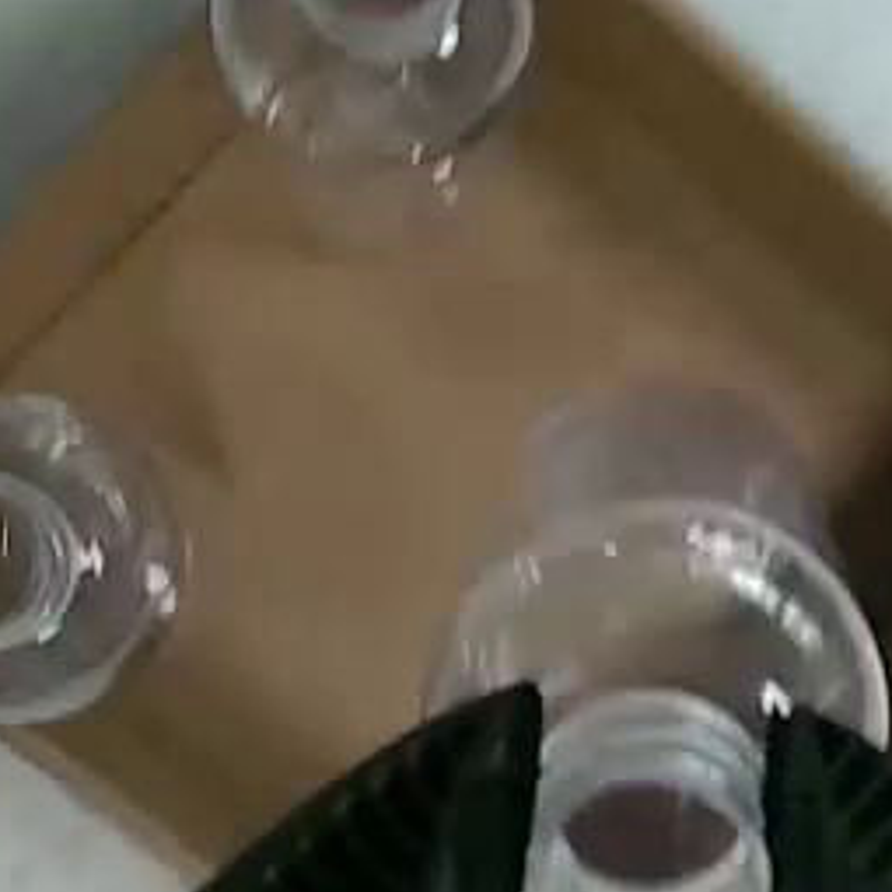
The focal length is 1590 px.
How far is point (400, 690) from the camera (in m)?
0.290
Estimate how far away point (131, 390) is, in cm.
28.3
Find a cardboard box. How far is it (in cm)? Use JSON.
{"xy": [327, 400], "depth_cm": 28.9}
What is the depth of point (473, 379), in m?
0.294
